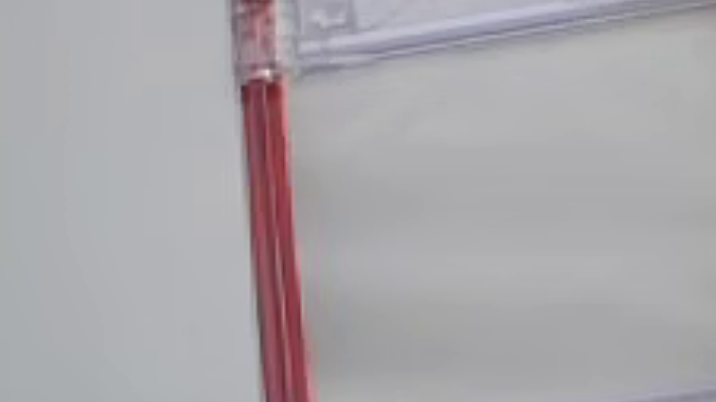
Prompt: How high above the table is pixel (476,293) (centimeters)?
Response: About 0.0 cm

